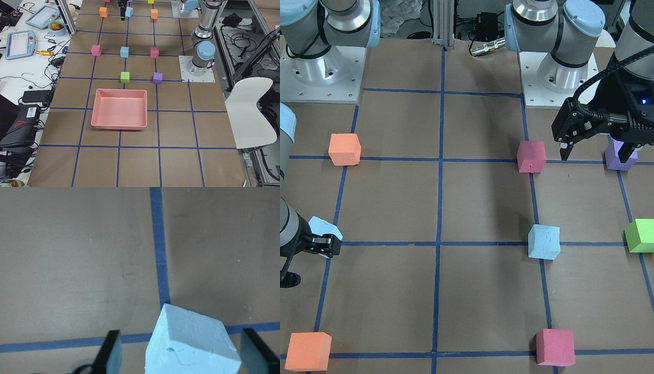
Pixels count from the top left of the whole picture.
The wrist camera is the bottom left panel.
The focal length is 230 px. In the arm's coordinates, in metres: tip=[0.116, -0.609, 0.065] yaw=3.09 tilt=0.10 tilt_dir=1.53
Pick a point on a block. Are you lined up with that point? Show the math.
Block: pixel (191, 346)
Where the gripper would land: (174, 299)
Offset right in the picture ~ 0.009 m
Offset up in the picture ~ -0.013 m
Picture right, in the arm's axes = (cos(yaw), sin(yaw)) = (cos(3.09), sin(3.09)) = (-0.999, 0.052)
Picture up, in the arm's axes = (-sin(yaw), cos(yaw)) = (-0.052, -0.999)
Move = offset right * picture right + offset up * picture up = 0.009 * (-0.999, 0.052) + (-0.013) * (-0.052, -0.999) = (-0.008, 0.013) m
Target = tip + move = (0.116, -0.609) + (-0.008, 0.013) = (0.108, -0.596) m
Distance to move = sqrt((-0.008)**2 + 0.013**2) = 0.015 m
Lined up (within 0.02 m)? 0.015 < 0.02, so yes
